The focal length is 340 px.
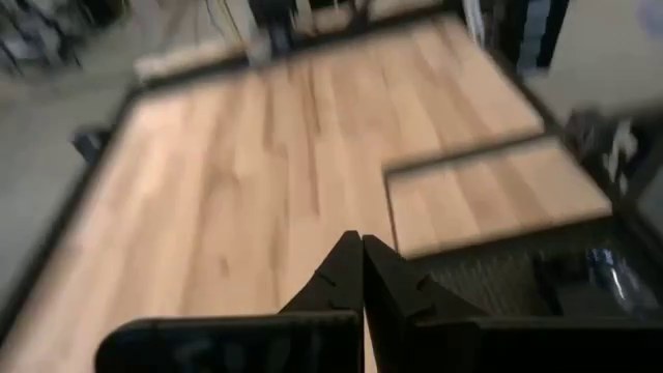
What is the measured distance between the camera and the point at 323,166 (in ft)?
1.60

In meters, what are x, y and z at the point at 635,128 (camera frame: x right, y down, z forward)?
(0.336, -0.068, 0.370)

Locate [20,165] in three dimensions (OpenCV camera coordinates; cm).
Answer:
(-227.1, -17.5, 239.8)

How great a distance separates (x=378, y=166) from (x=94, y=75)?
3.73 m

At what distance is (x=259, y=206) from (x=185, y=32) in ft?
11.84

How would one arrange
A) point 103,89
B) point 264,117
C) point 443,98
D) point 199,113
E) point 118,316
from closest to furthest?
1. point 118,316
2. point 443,98
3. point 264,117
4. point 199,113
5. point 103,89

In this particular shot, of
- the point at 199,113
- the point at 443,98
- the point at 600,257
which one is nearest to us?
the point at 600,257

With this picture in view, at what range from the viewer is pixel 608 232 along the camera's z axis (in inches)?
13.09

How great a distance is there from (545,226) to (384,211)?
174 mm

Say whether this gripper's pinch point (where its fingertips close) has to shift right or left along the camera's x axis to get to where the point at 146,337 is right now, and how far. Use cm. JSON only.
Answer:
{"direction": "left", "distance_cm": 3.0}

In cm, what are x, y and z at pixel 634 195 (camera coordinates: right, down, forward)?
(31.7, 0.6, 35.1)

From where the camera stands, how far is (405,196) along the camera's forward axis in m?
0.42

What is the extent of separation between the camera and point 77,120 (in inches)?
104.43

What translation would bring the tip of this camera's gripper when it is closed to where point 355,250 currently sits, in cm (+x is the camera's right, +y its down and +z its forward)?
(-0.4, -0.3, -1.9)

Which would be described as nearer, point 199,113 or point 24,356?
point 24,356

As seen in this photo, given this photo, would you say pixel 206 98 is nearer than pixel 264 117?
No

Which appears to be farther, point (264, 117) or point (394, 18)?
point (394, 18)

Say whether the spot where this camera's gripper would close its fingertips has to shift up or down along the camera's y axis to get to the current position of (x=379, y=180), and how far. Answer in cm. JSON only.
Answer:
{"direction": "up", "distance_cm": 3.1}

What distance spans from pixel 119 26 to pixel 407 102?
4706 millimetres

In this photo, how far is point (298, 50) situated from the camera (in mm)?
729

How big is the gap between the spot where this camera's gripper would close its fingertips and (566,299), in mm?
271

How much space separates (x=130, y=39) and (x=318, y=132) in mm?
4014

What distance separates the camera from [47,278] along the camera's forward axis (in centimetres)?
46.3

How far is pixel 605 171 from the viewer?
37.2cm

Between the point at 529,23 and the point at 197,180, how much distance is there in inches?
28.18

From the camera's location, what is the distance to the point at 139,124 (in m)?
0.68

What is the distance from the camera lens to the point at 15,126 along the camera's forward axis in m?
2.81
